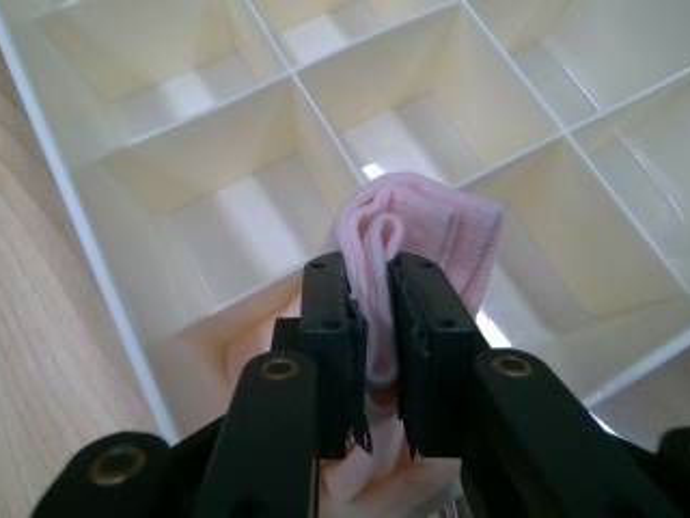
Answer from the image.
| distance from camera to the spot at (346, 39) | 0.207 m |
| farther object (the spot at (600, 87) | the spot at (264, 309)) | The spot at (600, 87) |
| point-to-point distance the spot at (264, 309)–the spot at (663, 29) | 0.166 m |
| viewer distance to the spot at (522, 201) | 0.176 m |
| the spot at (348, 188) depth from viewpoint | 0.149 m |
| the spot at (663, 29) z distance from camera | 0.165 m |
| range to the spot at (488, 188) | 0.157 m |
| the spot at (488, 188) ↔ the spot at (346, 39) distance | 0.101 m |
